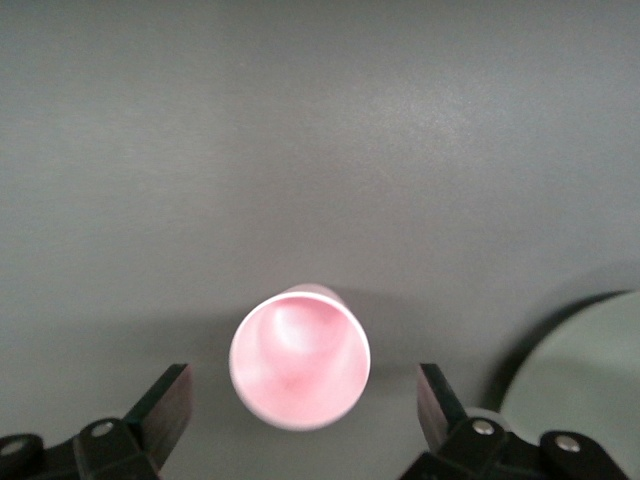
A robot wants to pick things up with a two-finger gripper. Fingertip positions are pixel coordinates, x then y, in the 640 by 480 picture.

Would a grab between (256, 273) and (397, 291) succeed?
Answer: No

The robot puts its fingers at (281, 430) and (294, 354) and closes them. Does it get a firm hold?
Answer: Yes

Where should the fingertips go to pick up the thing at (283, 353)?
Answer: [[229, 350], [373, 376]]

